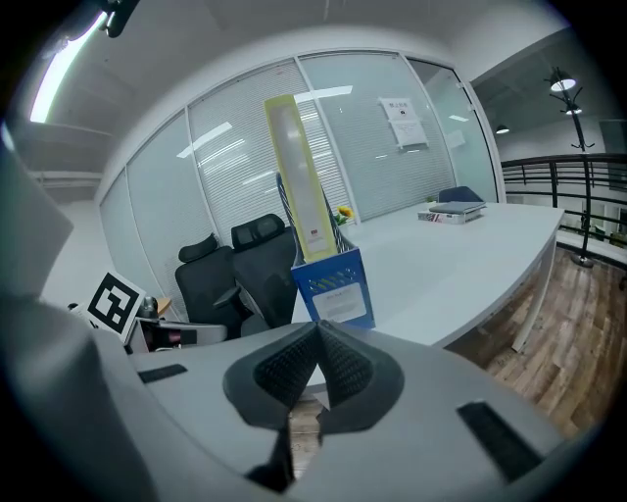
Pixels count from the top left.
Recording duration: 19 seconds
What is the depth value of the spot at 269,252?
866 mm.
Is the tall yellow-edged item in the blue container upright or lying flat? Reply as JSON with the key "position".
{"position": "upright"}
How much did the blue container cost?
The photo can't show what the blue container cost.
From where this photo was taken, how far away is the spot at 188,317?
818 mm.
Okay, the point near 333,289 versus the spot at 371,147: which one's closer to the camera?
The point near 333,289.
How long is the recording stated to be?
19 seconds
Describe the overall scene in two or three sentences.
This is an indoor office space seen through a wide fisheye lens, with a gripper in the foreground. A white surface holds several items, and dark chairs sit nearby. Behind them are glass partitions with blinds, and a dark railing and wood-look floor are on the right.
